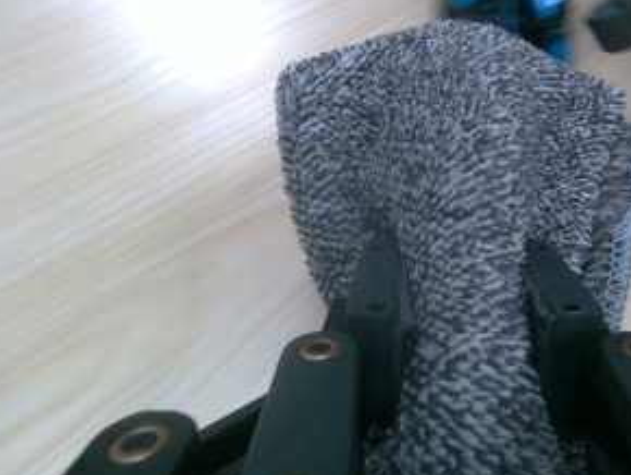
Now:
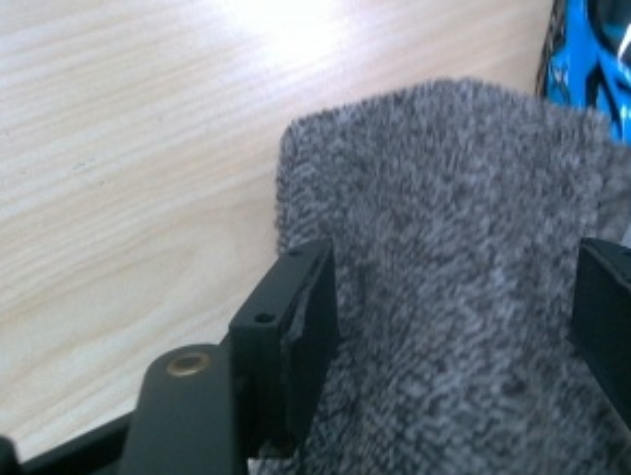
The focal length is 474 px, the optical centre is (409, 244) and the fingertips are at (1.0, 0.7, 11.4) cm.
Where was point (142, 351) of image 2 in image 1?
[84, 426]
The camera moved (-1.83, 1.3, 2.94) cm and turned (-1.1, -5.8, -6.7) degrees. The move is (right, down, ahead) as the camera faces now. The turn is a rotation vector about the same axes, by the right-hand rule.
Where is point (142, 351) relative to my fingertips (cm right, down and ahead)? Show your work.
Same point in image 1: (84, 426)
Lens distortion: small
Without the rotation = (84, 426) rotated by (1.1, 5.8, 6.7) degrees = (135, 371)
Parallax in y = 371 - 351 = 20 px
Pixels from centre = 371 - 244 = 127 px
Depth = (focal length × move down - pixels from centre × move ahead) / parallax = (474 × 1.3 - 127 × 2.94) / 20 = (616.2 - 373.38) / 20 = 242.82 / 20 = 12.1 cm
Right of the camera = (x - centre x) × depth / focal length = (142 - 409) × 12.1 / 474 = -6.8 cm
Down from the camera = (y - centre y) × depth / focal length = (351 - 244) × 12.1 / 474 = 2.7 cm
From the fingertips = (right, down, depth) - fingertips = (-6.8, 2.7, 12.1) - (1.0, 0.7, 11.4) = (-7.8, 2.0, 0.7) cm
If I closed now, would that point be between the fingertips? no
